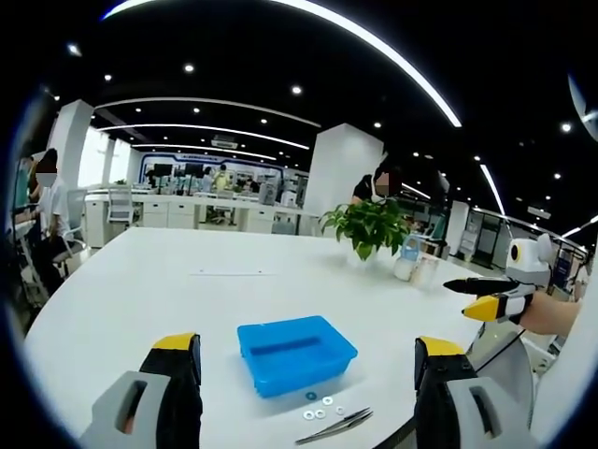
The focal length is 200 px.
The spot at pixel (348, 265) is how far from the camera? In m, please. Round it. 0.9 metres
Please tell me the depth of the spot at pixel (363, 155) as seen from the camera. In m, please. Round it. 3.2 metres
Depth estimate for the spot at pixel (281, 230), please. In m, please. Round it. 4.0 metres
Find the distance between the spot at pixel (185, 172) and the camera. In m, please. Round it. 4.4 metres
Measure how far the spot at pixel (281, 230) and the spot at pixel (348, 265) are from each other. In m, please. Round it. 3.2 metres
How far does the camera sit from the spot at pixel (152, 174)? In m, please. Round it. 3.8 metres
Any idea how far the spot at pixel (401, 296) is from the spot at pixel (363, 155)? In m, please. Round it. 3.2 metres
